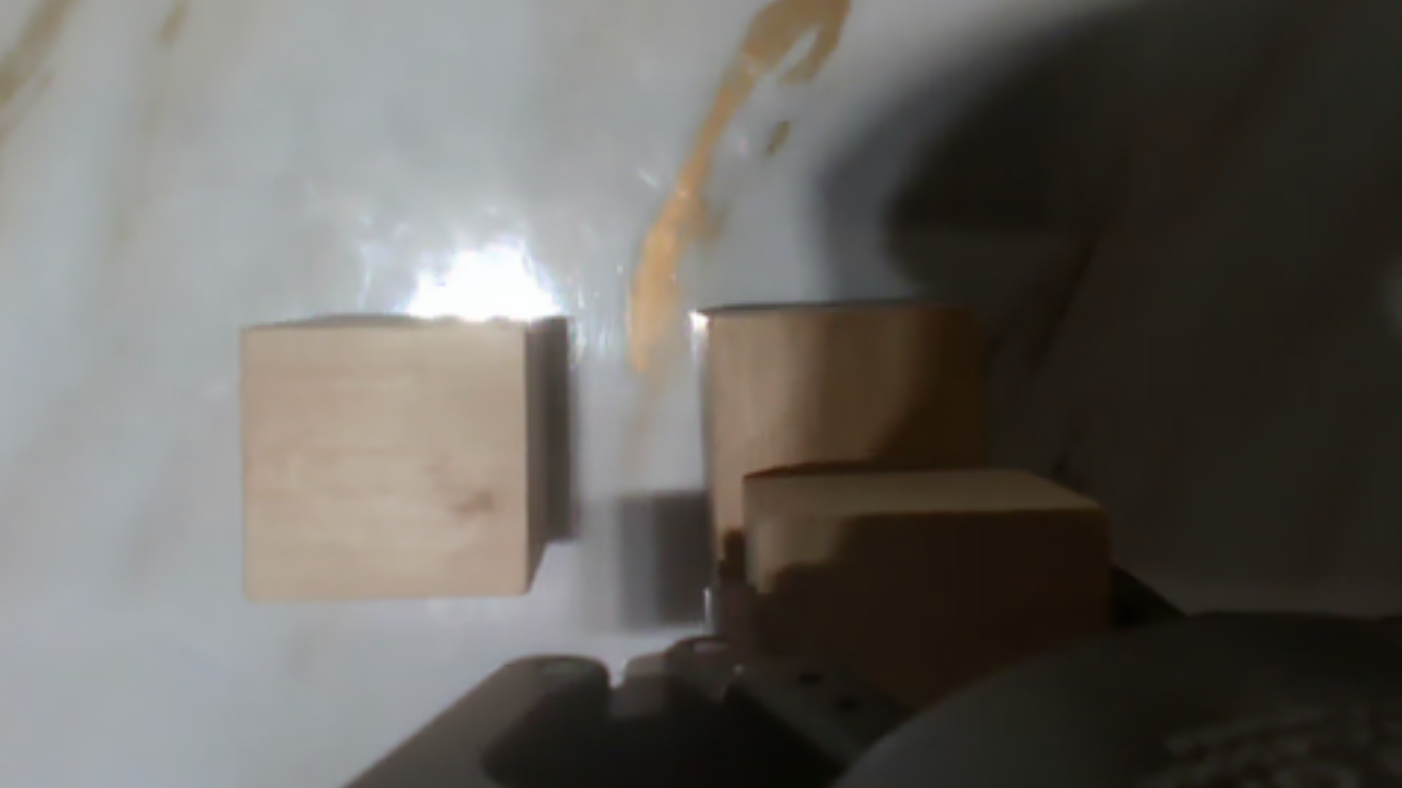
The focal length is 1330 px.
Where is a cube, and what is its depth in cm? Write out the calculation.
Location: (842, 394)
Opposite edges: (703, 433), (983, 422)
Apparent size = sqrt((983 - 703)^2 + (433 - 422)^2) = 280 px
Actual size: about 4.9 cm
Distance from the camera = focal length * actual size / apparent size = 1330 * 4.9 / 280 = 23.3 cm
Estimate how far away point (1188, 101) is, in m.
0.29
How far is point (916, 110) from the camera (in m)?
0.29
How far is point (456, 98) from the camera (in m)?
0.28
